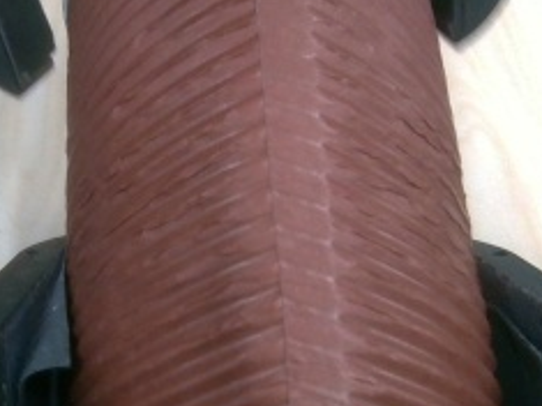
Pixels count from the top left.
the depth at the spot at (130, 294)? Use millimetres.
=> 62 mm.
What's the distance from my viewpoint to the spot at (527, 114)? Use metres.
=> 0.252 m.
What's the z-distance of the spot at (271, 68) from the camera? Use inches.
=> 2.5 in.
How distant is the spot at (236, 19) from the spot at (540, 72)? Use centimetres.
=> 24.5 cm.
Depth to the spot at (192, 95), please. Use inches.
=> 2.5 in.
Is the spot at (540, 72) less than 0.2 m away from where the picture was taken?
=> No.
